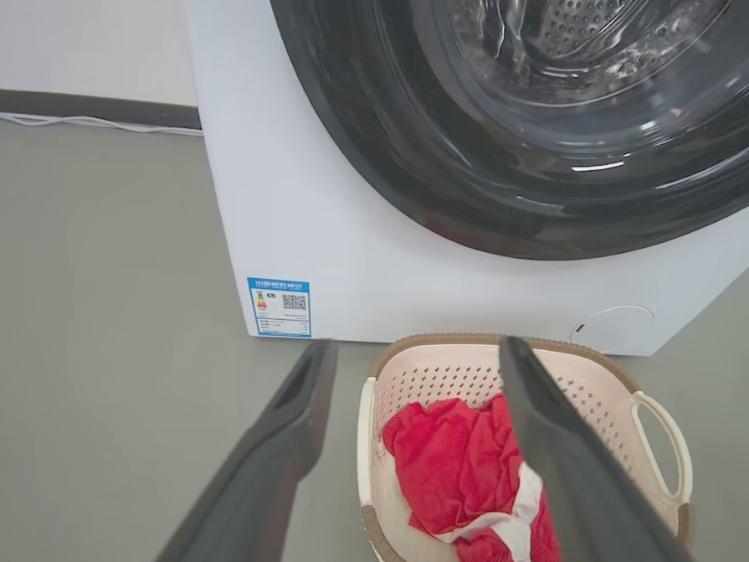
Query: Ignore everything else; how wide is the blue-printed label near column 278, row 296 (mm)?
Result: 68 millimeters
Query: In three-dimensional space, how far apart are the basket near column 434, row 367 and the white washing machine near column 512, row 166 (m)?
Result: 0.224 meters
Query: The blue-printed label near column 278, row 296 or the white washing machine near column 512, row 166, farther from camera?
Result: the blue-printed label
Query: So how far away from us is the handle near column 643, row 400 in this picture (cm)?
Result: 41.8 centimeters
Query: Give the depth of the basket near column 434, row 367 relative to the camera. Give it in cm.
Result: 44.8 centimeters
